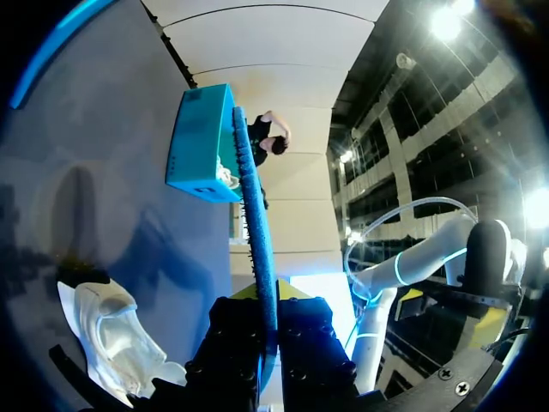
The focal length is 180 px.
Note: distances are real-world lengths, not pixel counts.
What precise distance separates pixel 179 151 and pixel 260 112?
2.28 m

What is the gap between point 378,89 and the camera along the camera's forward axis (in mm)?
3627

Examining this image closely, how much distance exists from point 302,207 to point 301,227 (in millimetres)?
296

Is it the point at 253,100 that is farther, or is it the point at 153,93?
the point at 253,100

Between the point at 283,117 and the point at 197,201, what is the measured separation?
219.0 cm

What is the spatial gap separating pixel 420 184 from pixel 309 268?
339.4cm

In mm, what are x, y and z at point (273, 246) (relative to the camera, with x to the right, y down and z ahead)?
(5, 472, 2317)

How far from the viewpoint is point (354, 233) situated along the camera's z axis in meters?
5.82

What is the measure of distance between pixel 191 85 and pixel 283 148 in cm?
139.2

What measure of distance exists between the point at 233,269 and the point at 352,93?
17.251 feet

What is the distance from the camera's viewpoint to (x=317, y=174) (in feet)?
9.05

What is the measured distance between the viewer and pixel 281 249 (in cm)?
229.4

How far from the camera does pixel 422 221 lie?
3113 millimetres

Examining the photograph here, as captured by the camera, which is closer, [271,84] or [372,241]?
[271,84]

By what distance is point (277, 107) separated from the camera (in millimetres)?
2220

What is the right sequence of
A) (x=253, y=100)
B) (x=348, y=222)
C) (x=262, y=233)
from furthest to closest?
(x=348, y=222)
(x=253, y=100)
(x=262, y=233)

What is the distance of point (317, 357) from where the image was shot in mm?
45

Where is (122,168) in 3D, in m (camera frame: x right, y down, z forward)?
(-0.270, -0.075, 0.236)

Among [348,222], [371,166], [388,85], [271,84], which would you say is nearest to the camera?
[271,84]

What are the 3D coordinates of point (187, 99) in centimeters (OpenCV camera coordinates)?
(-24.8, -32.0, 41.3)

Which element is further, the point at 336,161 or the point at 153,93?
the point at 336,161

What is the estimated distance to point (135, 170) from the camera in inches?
10.93

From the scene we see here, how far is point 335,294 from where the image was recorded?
1.67 meters
